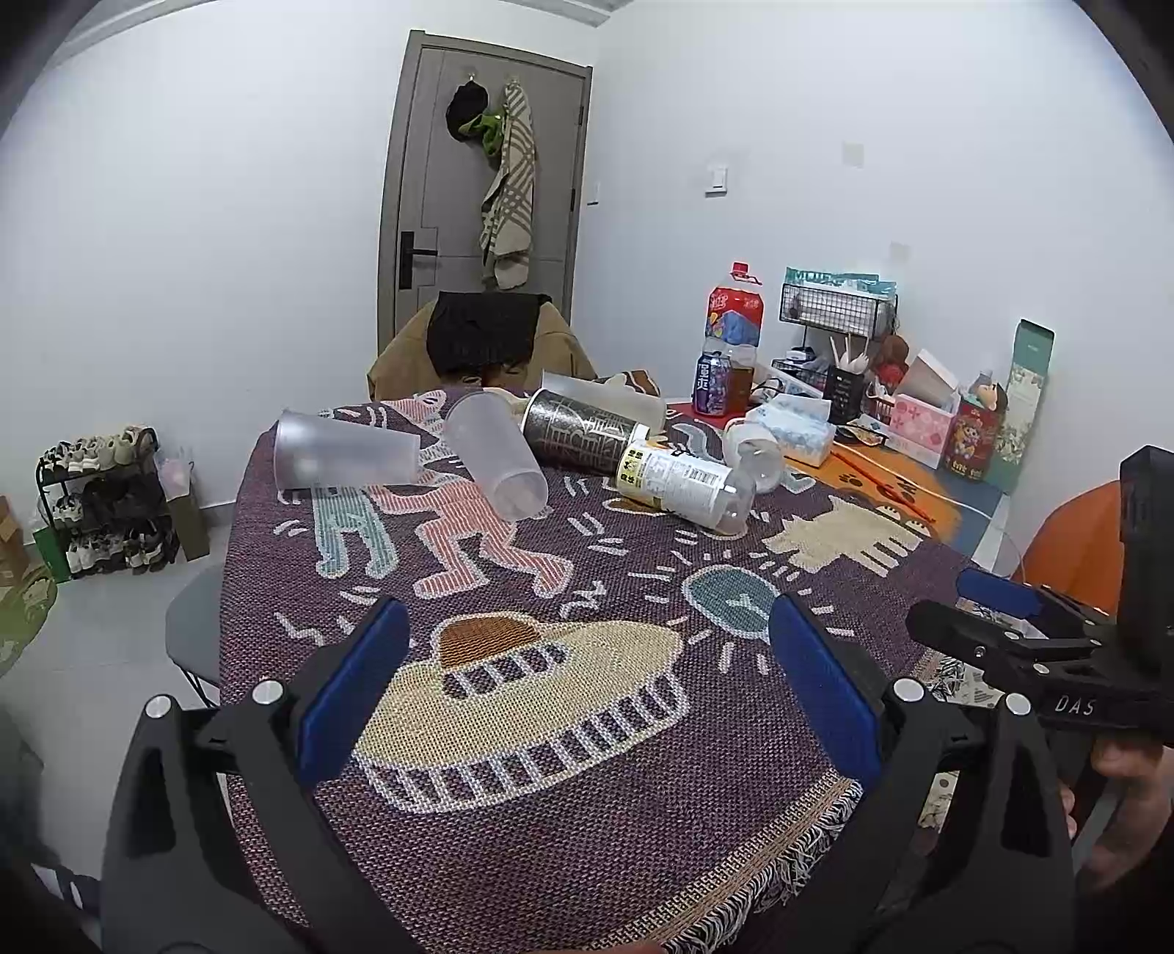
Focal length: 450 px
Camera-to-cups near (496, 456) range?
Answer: Approximately 42.2 centimeters.
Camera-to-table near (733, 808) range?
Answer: Approximately 17.4 centimeters.
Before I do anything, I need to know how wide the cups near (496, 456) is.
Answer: Approximately 6.6 centimeters.
